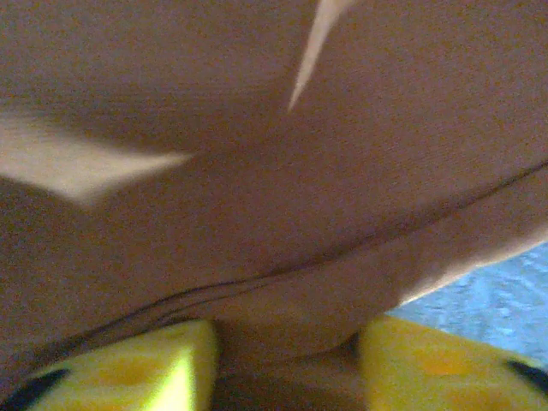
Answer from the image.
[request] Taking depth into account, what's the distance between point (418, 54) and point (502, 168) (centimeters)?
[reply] It's about 4.1 centimeters.
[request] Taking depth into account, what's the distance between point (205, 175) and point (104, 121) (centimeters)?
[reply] It's about 2.7 centimeters.
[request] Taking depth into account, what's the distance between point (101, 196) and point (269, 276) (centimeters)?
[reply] It's about 4.6 centimeters.
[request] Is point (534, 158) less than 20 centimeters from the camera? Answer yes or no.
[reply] yes
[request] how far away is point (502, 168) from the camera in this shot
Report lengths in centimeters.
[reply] Somewhere near 9.7 centimeters.
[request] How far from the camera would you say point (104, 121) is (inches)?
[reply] About 3.1 inches.
